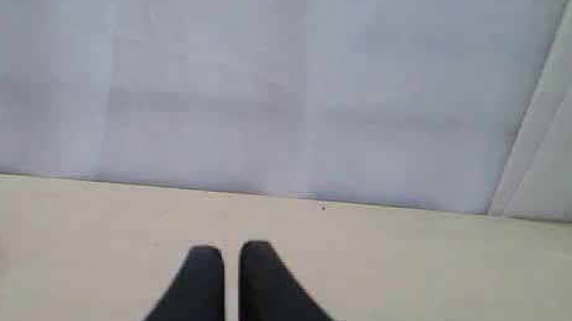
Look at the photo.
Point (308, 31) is 206 mm above the table.
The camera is 307 mm above the table.
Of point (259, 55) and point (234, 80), point (259, 55) is higher.
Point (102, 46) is 168 mm above the table.
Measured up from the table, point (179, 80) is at 137 mm.
